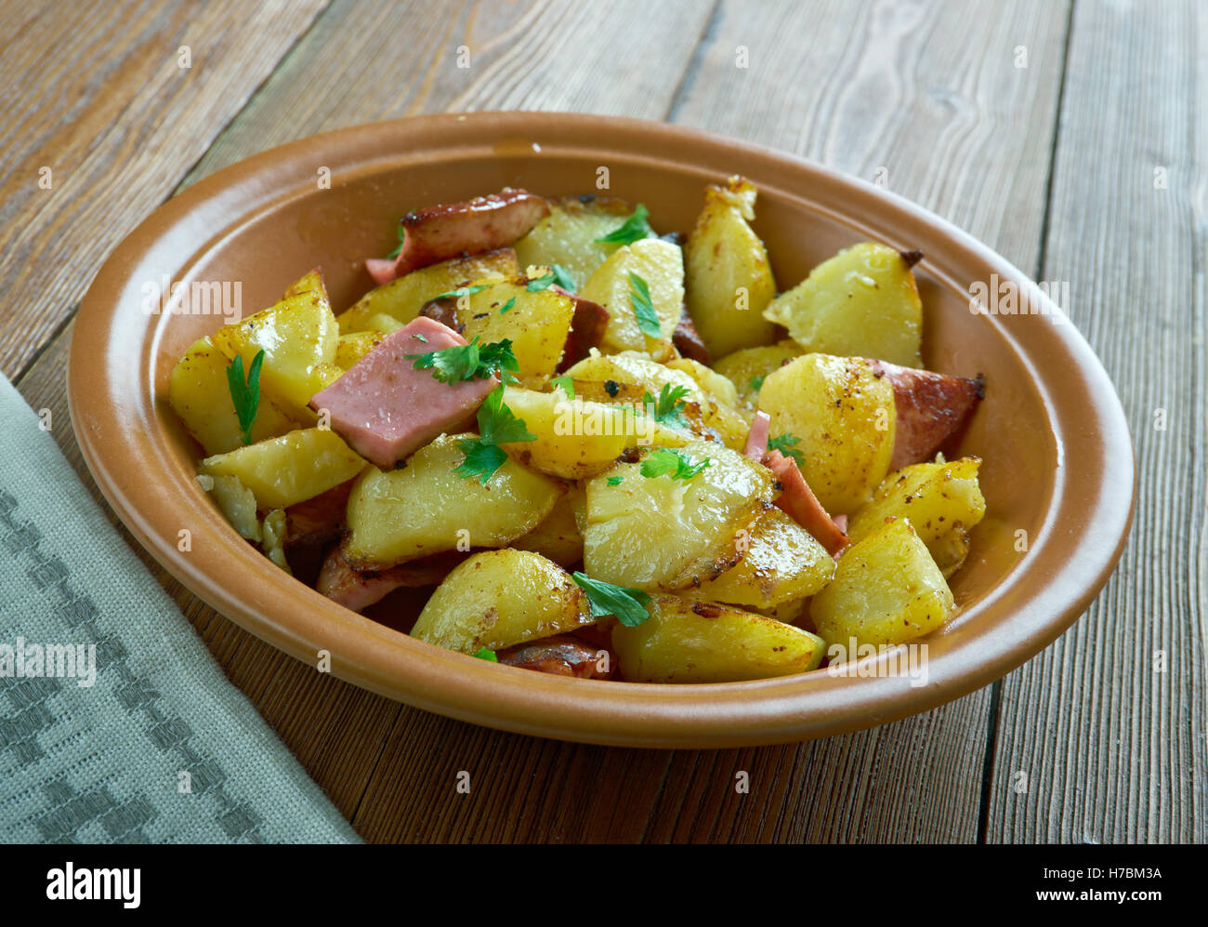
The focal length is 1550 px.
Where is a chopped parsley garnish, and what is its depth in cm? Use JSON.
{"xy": [469, 362], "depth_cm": 34.0}
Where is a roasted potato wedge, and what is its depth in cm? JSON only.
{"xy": [439, 507], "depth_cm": 33.6}
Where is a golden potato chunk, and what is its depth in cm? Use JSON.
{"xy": [712, 644], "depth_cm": 32.4}
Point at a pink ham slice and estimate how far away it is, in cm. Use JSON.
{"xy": [459, 231], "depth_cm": 39.5}
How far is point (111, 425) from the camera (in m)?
0.33
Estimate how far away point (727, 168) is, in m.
0.44
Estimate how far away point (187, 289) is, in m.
0.37
